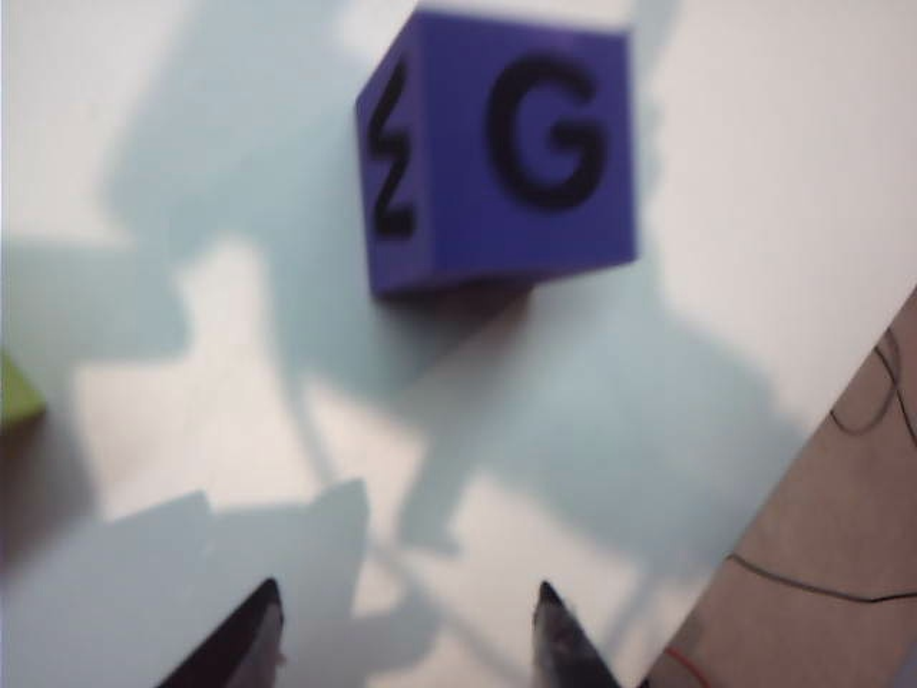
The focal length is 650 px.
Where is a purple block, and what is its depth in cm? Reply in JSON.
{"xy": [495, 122], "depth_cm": 13.3}
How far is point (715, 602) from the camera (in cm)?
114.5
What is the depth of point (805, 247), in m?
0.239
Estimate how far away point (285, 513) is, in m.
0.165
